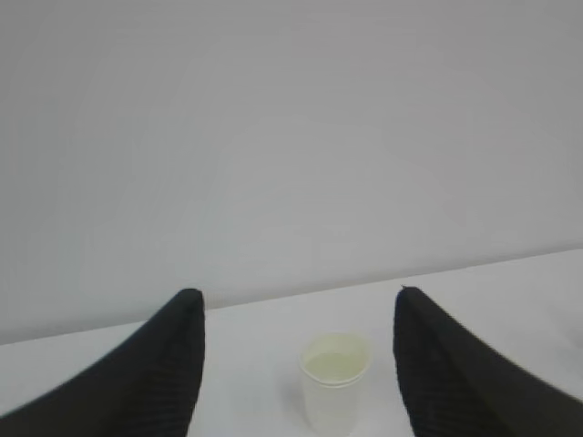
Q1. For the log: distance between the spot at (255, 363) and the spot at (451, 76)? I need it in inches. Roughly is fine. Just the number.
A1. 19

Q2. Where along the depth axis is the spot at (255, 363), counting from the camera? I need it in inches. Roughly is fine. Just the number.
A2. 22

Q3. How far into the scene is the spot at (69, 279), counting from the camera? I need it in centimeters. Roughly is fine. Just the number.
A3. 64

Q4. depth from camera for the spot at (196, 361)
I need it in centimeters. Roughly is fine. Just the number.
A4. 10

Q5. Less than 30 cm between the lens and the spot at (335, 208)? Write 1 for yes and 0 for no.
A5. 0

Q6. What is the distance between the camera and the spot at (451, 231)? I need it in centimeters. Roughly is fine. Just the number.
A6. 76

